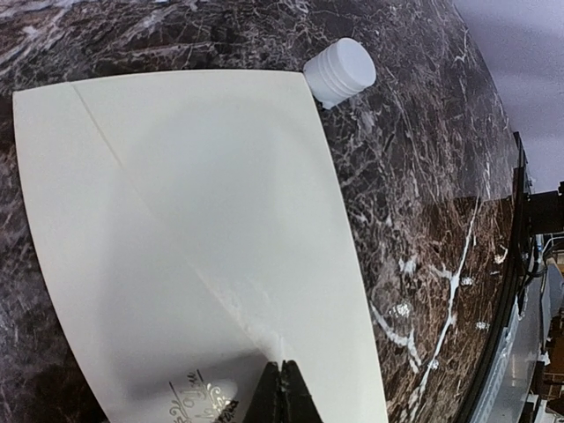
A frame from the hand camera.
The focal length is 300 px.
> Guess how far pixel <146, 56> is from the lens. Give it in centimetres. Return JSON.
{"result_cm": 8.4}
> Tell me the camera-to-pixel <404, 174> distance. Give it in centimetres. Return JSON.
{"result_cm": 15.7}
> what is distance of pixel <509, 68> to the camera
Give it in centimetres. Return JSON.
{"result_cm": 38.6}
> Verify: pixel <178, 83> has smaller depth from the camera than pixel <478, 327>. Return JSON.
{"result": true}
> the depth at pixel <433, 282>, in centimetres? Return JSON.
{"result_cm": 16.5}
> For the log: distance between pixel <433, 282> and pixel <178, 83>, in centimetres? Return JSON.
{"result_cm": 17.2}
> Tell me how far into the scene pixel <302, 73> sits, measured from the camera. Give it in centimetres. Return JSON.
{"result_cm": 12.2}
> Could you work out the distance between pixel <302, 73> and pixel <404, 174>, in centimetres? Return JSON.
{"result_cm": 8.0}
